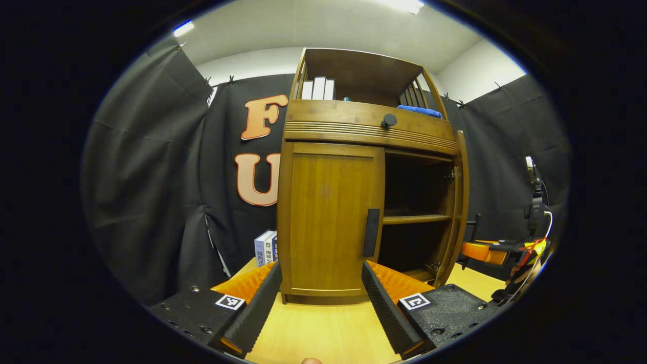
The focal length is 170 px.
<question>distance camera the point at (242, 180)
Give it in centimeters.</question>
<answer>Roughly 83.4 cm.</answer>
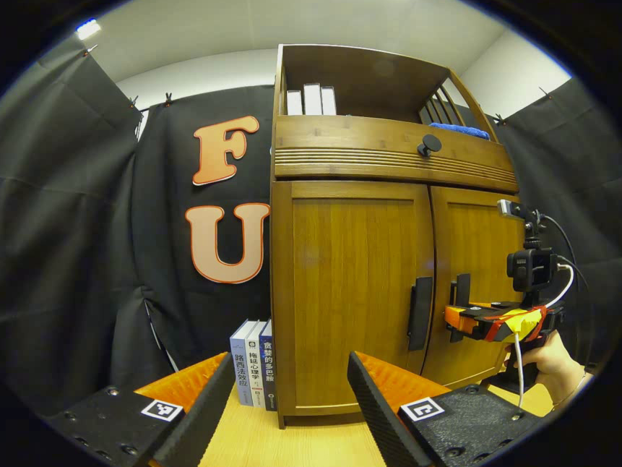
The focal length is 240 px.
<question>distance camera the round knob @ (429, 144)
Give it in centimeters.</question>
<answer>Roughly 34.6 cm.</answer>
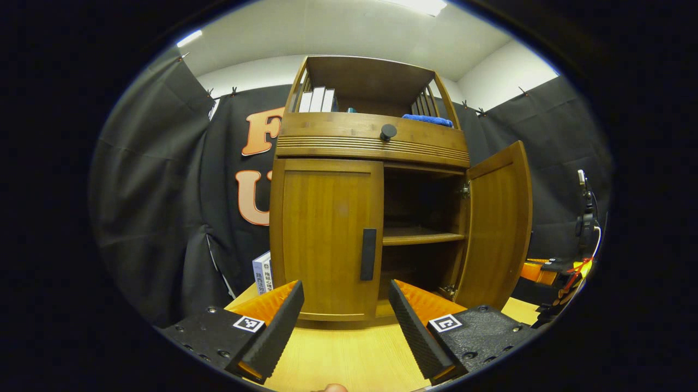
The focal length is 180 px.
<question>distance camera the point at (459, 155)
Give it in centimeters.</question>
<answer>Roughly 42.7 cm.</answer>
